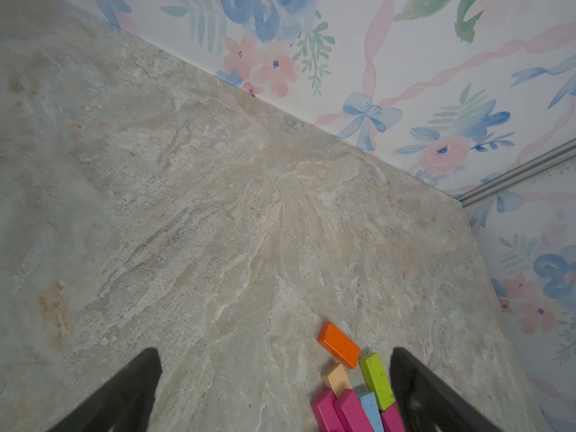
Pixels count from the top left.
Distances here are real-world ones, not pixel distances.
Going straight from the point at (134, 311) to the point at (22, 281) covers 3.8 inches.
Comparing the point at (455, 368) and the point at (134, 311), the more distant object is the point at (455, 368).
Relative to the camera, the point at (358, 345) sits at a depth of 14.6 inches.
